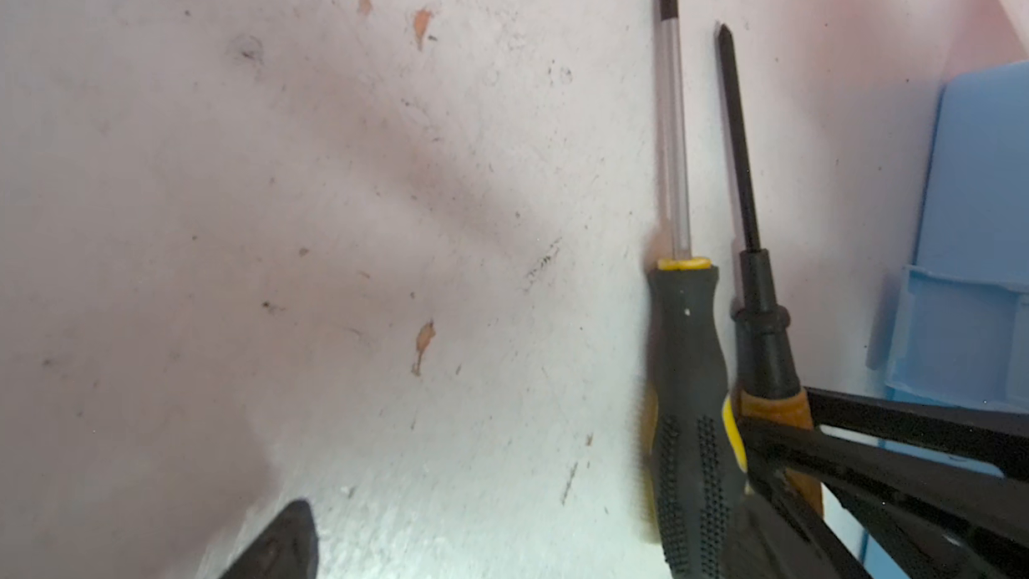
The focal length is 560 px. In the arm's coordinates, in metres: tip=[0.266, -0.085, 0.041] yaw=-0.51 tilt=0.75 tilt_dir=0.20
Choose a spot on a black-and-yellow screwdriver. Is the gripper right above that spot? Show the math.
Black-and-yellow screwdriver: pixel (699, 467)
Spot straight below the gripper: (423, 466)
Gap right in the image ≈ 0.066 m
Gap up in the image ≈ -0.010 m
Image right, in the arm's axes = (cos(yaw), sin(yaw)) = (cos(-0.51), sin(-0.51)) = (0.873, -0.488)
Image up, in the arm's axes = (-sin(yaw), cos(yaw)) = (0.488, 0.873)
Move = gap right × image right + gap up × image up = 0.066 × (0.873, -0.488) + (-0.010) × (0.488, 0.873) = (0.053, -0.041) m
Target = tip + move = (0.266, -0.085) + (0.053, -0.041) = (0.319, -0.126) m
Distance to move = √(0.053² + (-0.041)²) = 0.067 m
Lined up (within 0.02 m)? 0.067 ≥ 0.02, so no
